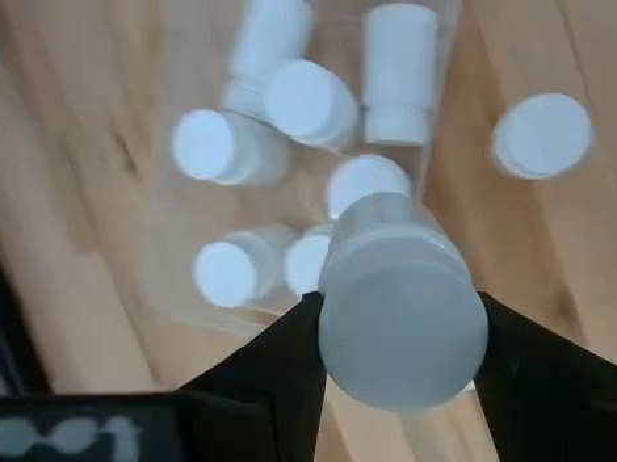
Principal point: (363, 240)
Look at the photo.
Measured from the camera, what are the coordinates of the bottle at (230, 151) along x right, y down, z forward? Please use centimeters. (-6.6, -4.5, 21.2)
